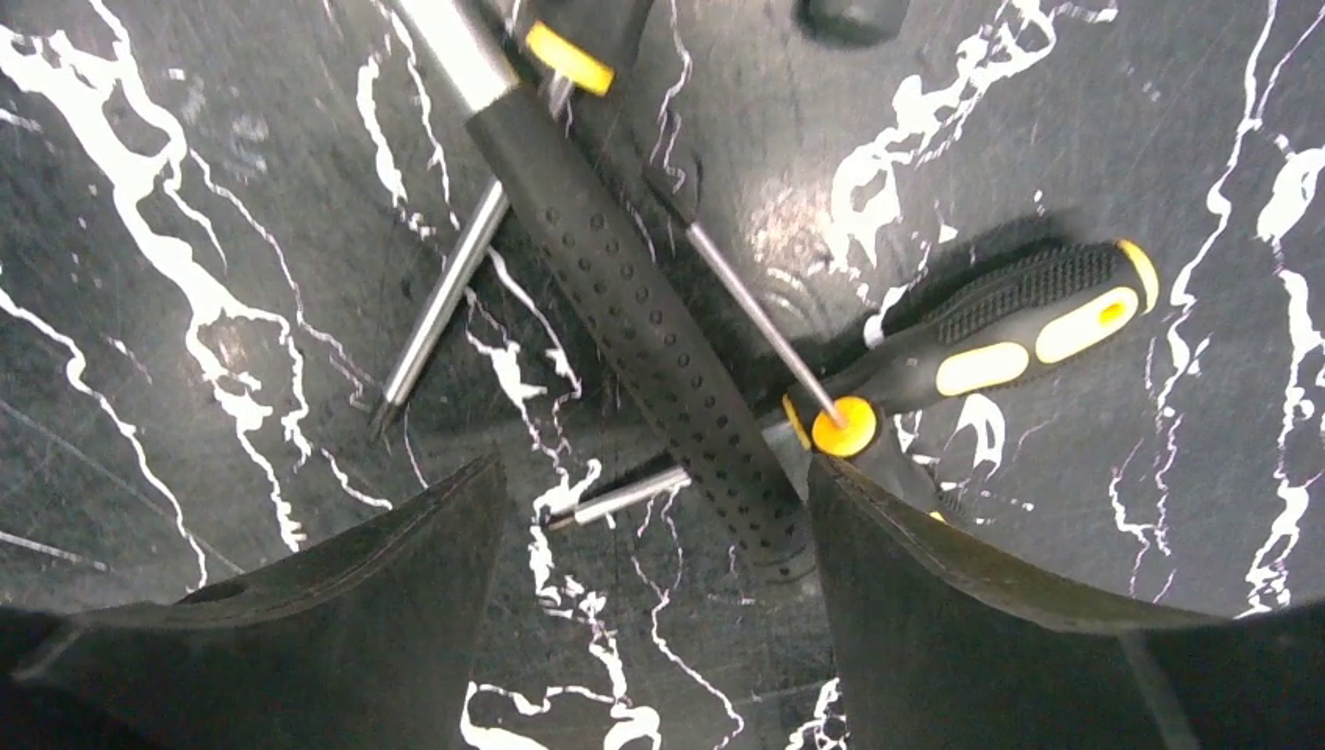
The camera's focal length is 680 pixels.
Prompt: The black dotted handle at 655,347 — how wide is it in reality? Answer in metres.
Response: I'd put it at 0.019 meters.

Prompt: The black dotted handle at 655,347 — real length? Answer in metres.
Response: Maybe 0.119 meters.

